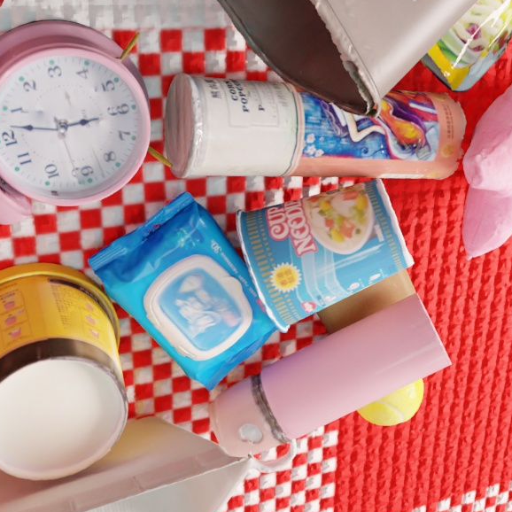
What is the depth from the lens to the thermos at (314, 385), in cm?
67.3
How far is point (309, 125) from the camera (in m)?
0.56
